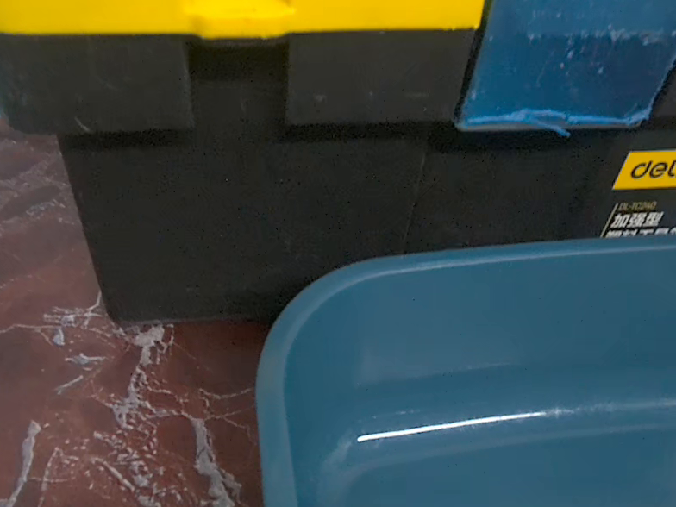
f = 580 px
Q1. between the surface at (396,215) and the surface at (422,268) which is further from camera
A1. The surface at (396,215).

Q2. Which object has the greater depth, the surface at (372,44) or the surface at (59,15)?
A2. The surface at (372,44).

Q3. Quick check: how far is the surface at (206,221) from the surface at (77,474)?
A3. Approx. 4.0 inches.

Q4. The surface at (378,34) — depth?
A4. Approx. 6.8 inches.

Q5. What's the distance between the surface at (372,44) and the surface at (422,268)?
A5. Approx. 2.6 inches.

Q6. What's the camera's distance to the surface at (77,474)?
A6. Approx. 7.8 inches.

